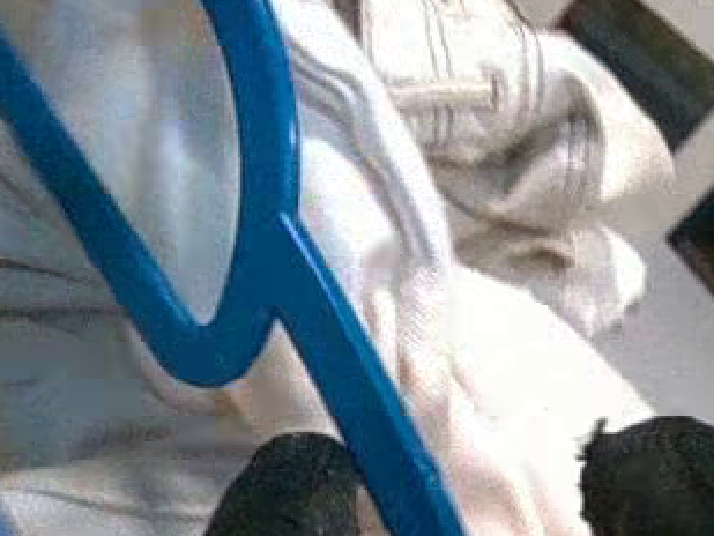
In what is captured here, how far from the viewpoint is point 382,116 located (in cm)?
15.1

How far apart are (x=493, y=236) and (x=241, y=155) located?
0.33 metres

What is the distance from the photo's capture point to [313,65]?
0.15 metres

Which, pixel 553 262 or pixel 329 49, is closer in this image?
pixel 329 49

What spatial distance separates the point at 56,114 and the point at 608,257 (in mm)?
434

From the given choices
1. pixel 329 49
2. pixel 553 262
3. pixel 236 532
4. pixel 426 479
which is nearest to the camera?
pixel 236 532

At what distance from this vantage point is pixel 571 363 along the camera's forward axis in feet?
0.88

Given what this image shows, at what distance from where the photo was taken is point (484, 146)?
0.41 metres

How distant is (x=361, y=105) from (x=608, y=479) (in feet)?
0.25

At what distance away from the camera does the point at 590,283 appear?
51.4 centimetres

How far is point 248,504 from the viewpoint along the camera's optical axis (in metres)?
0.09

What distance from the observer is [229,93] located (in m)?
0.14

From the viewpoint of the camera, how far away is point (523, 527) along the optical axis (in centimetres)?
16.3

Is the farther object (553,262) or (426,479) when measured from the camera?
(553,262)

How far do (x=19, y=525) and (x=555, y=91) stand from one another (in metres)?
0.31

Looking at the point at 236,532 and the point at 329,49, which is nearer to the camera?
the point at 236,532

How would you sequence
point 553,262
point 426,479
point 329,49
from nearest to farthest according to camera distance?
point 426,479 < point 329,49 < point 553,262

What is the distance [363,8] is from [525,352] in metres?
0.20

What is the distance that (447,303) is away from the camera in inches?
5.78

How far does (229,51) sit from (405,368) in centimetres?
5.1

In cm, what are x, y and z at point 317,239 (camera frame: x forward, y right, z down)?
(13.5, -0.6, -0.4)

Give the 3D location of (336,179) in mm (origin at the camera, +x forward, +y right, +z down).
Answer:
(144, -3, -13)

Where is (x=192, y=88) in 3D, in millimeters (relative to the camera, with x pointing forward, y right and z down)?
(144, -25, -27)
